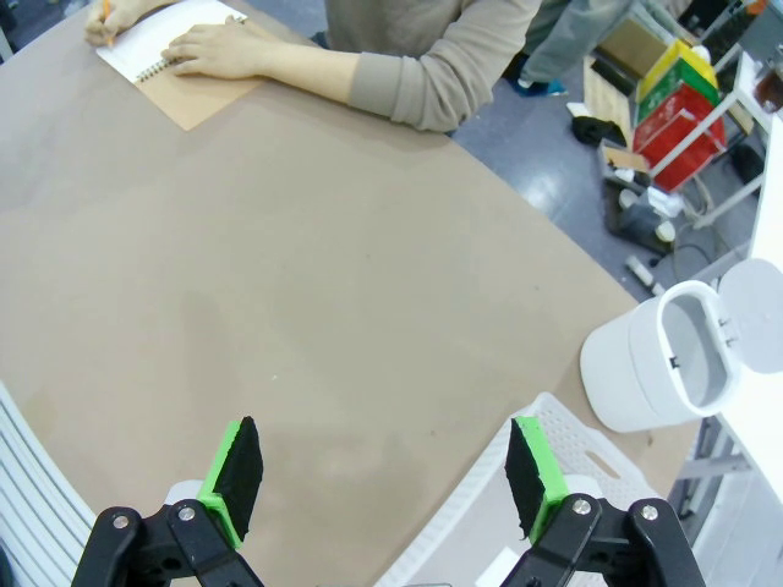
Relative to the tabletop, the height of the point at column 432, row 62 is 8.1 cm.
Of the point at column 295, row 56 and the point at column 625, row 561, the point at column 625, row 561 is higher.
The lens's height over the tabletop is 42.1 cm.
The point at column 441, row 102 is 5.6 cm above the tabletop.
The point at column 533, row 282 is 0.0 cm above the tabletop.
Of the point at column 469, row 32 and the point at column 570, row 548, the point at column 570, row 548 is higher.
